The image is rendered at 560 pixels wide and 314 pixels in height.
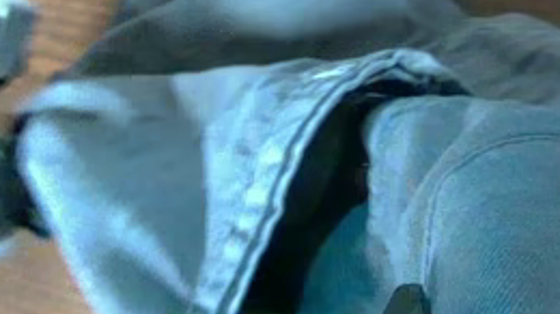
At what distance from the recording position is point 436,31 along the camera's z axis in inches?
15.43

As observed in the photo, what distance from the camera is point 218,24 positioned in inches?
18.27

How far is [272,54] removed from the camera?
1.452ft

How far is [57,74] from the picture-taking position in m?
0.517

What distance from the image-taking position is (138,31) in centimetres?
49.0

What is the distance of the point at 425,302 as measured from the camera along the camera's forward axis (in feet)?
0.282

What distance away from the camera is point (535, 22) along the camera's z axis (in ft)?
1.226

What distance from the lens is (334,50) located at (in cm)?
42.3
